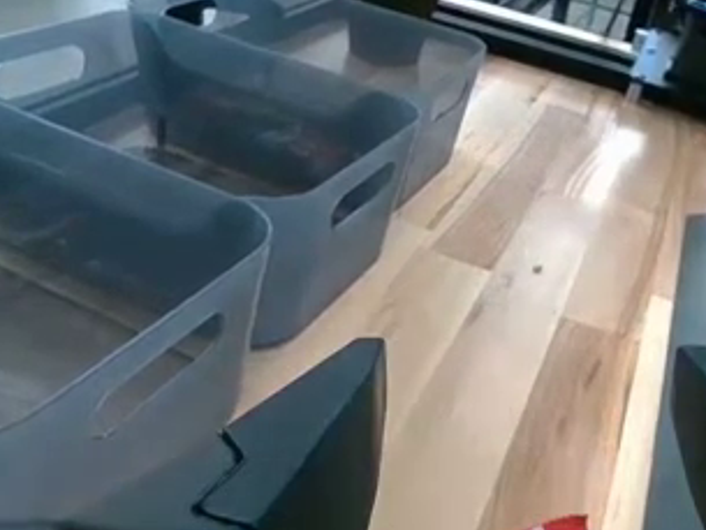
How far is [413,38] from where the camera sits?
1.724 feet

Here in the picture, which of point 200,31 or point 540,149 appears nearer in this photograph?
point 200,31

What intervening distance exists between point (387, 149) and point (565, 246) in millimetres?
147

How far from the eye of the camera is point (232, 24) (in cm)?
53.5

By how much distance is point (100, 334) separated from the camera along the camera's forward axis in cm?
34.6

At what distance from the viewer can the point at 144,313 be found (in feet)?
1.138

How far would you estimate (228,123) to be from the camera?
0.470 metres

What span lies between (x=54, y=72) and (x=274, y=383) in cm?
22.9

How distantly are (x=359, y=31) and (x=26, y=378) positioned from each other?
33.8 centimetres

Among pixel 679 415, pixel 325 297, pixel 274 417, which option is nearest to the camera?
pixel 274 417

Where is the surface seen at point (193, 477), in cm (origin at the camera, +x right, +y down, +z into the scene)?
(-1.3, 1.8, 6.8)

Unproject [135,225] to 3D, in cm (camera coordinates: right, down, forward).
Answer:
(-8.7, -1.6, 32.5)

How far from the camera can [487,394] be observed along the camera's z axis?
329 millimetres

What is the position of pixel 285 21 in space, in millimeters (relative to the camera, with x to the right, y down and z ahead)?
(-47, -177, 557)

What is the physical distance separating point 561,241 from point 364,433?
379 mm

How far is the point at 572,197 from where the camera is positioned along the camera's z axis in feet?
1.630

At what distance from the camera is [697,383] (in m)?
0.093

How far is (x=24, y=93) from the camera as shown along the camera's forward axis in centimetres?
42.4

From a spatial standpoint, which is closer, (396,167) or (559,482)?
(559,482)

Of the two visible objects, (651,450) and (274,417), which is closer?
(274,417)

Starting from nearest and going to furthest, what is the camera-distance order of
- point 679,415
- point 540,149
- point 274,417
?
1. point 274,417
2. point 679,415
3. point 540,149

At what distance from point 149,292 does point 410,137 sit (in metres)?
0.143

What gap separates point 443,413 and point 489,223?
169 mm
